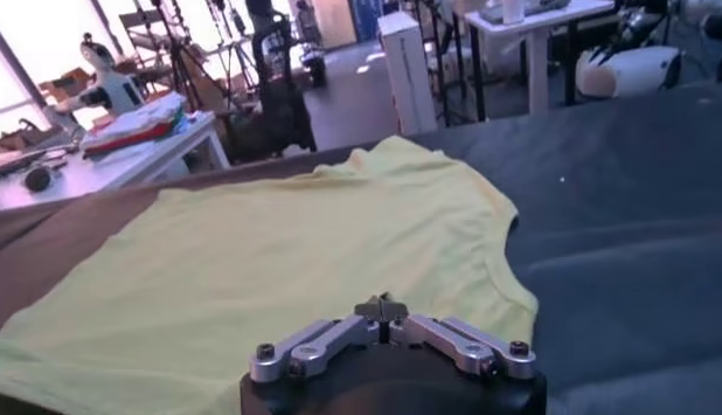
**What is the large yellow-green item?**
a shirt

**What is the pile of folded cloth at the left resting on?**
The folded cloth is on a white table.

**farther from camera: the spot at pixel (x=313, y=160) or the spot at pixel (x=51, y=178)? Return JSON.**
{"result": "spot at pixel (x=51, y=178)"}

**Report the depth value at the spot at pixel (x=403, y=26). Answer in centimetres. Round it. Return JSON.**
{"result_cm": 119}

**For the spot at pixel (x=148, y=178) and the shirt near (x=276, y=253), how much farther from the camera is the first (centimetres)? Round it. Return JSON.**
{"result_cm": 58}

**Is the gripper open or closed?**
closed

